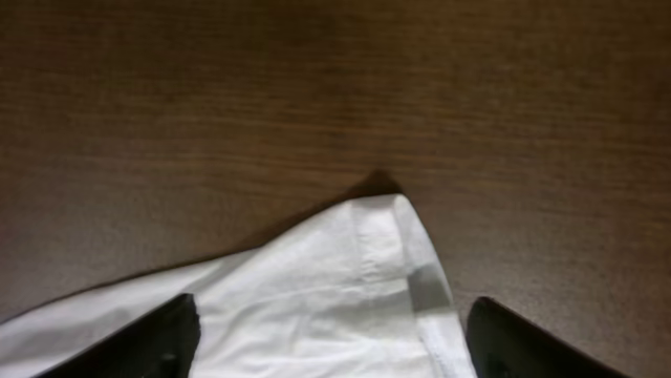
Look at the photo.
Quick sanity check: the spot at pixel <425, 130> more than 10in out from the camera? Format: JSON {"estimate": false}
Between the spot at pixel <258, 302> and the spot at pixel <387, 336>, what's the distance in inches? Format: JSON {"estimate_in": 2.7}
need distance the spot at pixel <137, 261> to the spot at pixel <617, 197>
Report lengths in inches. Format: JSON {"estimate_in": 9.3}
